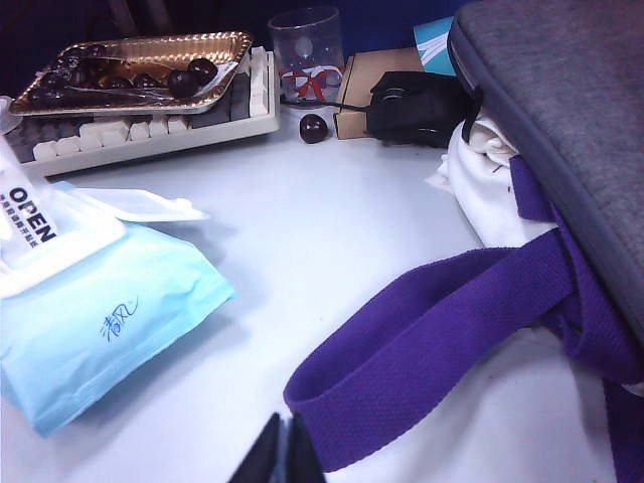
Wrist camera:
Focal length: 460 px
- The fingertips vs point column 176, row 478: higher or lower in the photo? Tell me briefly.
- In the photo, the fingertips appear higher than point column 176, row 478.
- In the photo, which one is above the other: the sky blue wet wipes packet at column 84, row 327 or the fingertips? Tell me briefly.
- The sky blue wet wipes packet at column 84, row 327 appears above the fingertips in the photo.
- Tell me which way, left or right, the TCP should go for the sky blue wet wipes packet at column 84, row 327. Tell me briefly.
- left
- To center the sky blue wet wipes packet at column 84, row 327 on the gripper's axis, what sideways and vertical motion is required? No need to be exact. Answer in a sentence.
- It's 0.12 m left and 0.08 m down in the gripper's frame.
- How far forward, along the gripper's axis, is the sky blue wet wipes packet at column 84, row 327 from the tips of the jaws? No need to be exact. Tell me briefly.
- 0.11 m ahead.
